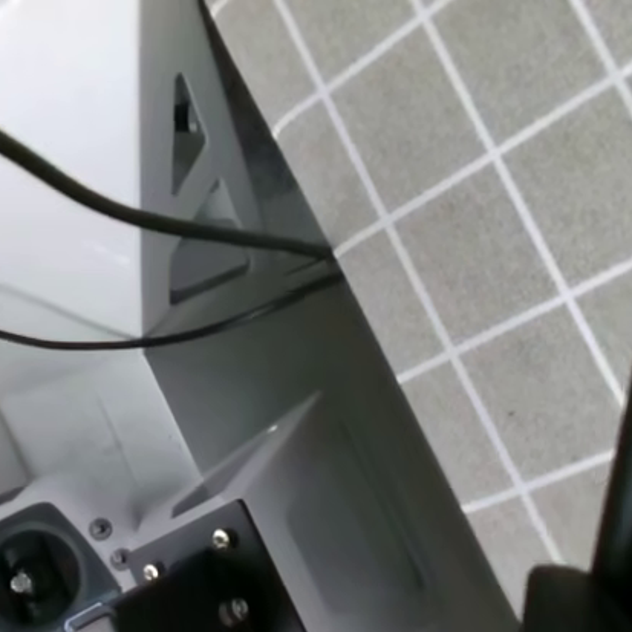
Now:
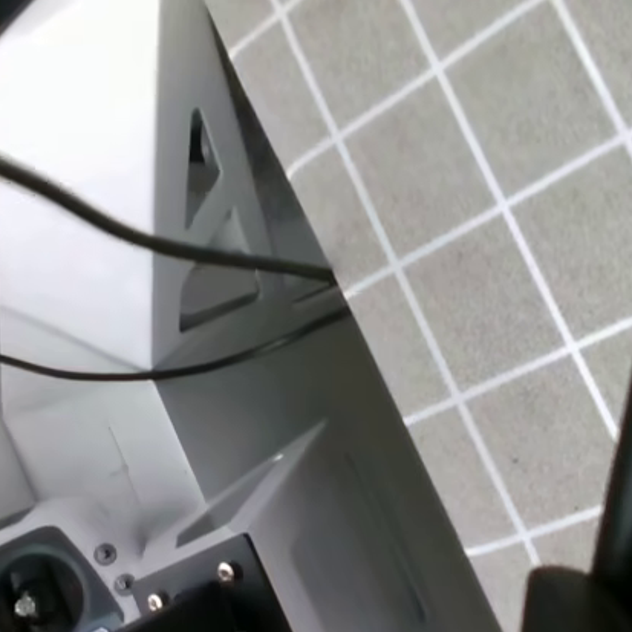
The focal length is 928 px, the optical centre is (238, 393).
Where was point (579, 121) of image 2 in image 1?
[569, 64]
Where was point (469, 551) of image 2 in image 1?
[465, 508]
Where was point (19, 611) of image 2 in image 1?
[15, 588]
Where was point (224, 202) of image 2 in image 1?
[211, 172]
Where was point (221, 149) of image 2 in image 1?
[206, 115]
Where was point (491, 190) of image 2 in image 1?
[482, 138]
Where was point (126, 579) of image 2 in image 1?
[122, 553]
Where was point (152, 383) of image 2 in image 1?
[142, 352]
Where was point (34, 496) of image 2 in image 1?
[27, 474]
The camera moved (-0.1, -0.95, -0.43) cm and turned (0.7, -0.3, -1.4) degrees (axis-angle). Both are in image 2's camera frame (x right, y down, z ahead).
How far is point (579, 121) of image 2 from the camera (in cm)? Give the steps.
In image 1: (569, 64)
Lens distortion: small
Corrected for the turn = (569, 64) rotated by (-0.7, 0.3, 1.4) degrees = (581, 84)
Parallax in y = 84 − 121 = -37 px
Pixels from centre = 84 − 393 = -309 px
Depth = (focal length × move down − pixels from centre × move ahead) / parallax = (928 × (-0.95) − (-309) × (-0.43)) / (-37) = (-881.6 − 132.87) / (-37) = -1014.47 / (-37) = 27.4 cm
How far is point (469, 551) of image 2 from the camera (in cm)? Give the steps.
In image 1: (465, 508)
Lens distortion: small
Corrected for the turn = (465, 508) rotated by (-0.7, 0.3, 1.4) degrees = (468, 525)
Parallax in y = 525 − 551 = -26 px
Pixels from centre = 525 − 393 = 132 px
Depth = (focal length × move down − pixels from centre × move ahead) / parallax = (928 × (-0.95) − 132 × (-0.43)) / (-26) = (-881.6 − (-56.76)) / (-26) = -824.84 / (-26) = 31.7 cm
